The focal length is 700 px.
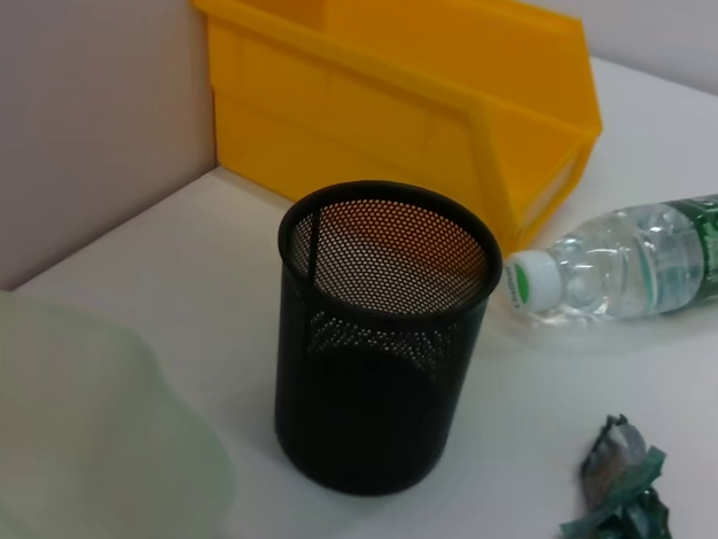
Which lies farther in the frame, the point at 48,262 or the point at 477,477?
the point at 48,262

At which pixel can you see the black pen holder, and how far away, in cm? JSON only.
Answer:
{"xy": [388, 338], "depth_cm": 23.5}

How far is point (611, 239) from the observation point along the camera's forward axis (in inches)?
14.56

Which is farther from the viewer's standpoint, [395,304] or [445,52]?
[445,52]

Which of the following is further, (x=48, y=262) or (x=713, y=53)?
(x=713, y=53)

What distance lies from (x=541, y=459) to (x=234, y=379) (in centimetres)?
14.7

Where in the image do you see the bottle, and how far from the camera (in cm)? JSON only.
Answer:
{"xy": [617, 263], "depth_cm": 36.8}

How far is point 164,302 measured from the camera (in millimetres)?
369

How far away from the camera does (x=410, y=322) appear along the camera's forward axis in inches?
8.99

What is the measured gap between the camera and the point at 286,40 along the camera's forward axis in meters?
0.37

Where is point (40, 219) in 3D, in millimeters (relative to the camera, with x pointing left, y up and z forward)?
(166, 26, 367)

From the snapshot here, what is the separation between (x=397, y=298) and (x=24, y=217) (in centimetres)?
19.8

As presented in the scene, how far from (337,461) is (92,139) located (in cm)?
21.9

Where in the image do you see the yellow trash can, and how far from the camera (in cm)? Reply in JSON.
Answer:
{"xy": [416, 96], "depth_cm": 34.5}

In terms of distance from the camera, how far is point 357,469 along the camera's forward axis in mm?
285

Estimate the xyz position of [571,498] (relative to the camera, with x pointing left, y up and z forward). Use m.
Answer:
(-0.091, -0.098, 0.303)

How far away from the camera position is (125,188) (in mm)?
410

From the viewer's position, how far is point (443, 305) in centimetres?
29.7

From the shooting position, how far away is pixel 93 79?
362mm

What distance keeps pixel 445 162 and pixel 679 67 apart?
439 mm
